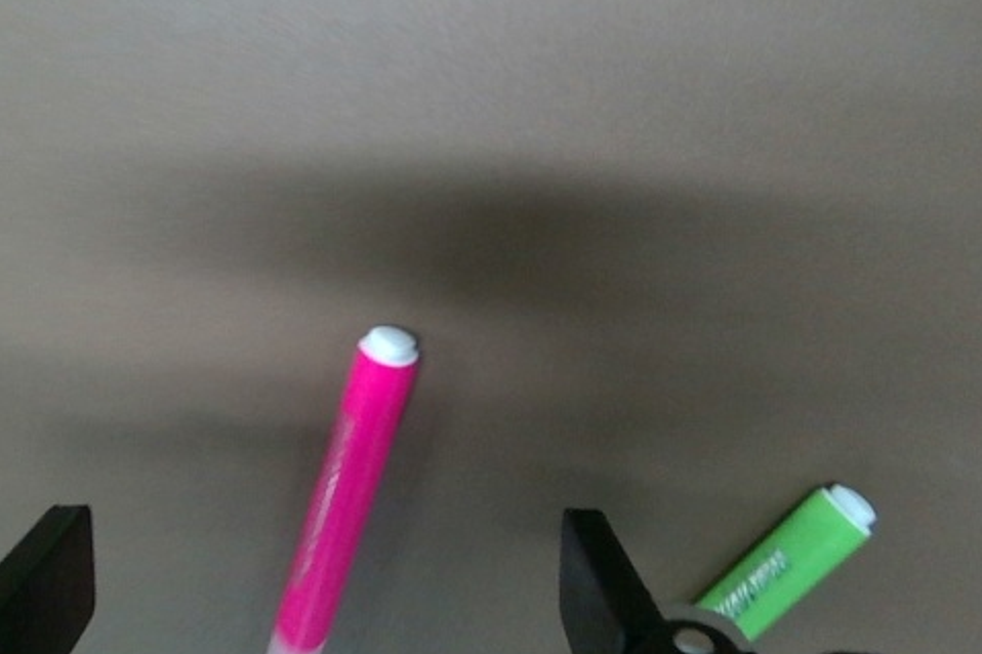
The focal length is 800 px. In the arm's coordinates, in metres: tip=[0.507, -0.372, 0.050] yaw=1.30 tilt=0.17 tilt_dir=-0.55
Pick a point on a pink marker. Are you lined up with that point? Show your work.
Pink marker: pixel (337, 509)
Going straight down, the gripper lands at: (347, 422)
Gap right in the picture: about -0.003 m
Gap up in the picture: about -0.026 m
Picture right, in the arm's axes = (cos(yaw), sin(yaw)) = (cos(1.30), sin(1.30)) = (0.267, 0.964)
Picture up, in the arm's axes = (-sin(yaw), cos(yaw)) = (-0.964, 0.267)
Move = gap right * picture right + gap up * picture up = -0.003 * (0.267, 0.964) + (-0.026) * (-0.964, 0.267) = (0.024, -0.010) m
New position = tip + move = (0.507, -0.372) + (0.024, -0.010) = (0.531, -0.382) m
Distance to move = sqrt(0.024^2 + (-0.010)^2) = 0.026 m
Lined up (within 0.02 m)? 0.026 >= 0.02, so no
